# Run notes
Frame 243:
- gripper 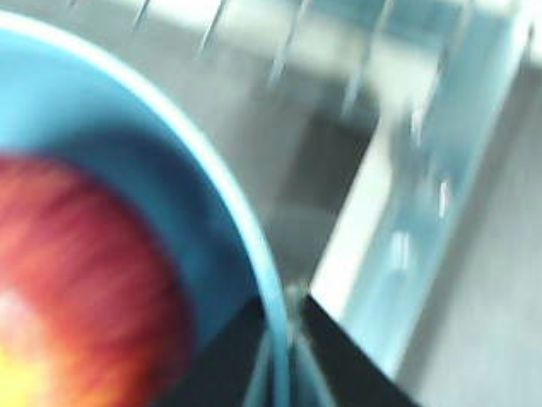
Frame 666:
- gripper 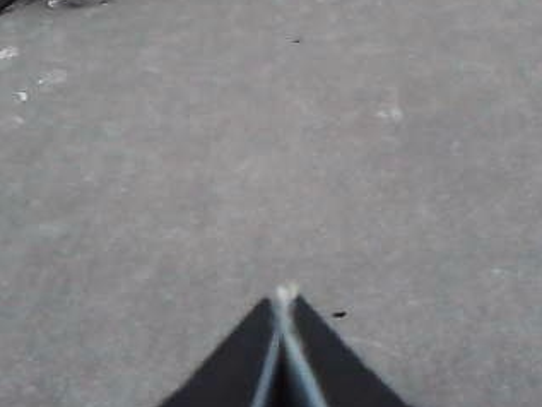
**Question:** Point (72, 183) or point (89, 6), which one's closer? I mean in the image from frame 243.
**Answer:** Point (72, 183) is in front.

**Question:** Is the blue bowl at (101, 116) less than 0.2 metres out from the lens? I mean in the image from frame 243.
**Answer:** yep

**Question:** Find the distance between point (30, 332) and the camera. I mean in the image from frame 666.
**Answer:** About 0.296 metres from the camera.

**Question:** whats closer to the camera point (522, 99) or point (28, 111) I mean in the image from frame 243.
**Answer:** I'd say point (28, 111).

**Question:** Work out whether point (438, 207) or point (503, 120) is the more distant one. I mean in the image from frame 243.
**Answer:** Point (503, 120) is more distant.

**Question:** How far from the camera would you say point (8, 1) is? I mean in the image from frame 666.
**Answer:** I'd say 0.549 metres.

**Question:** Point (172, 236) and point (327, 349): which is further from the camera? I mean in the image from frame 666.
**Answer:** Point (172, 236) is deeper.

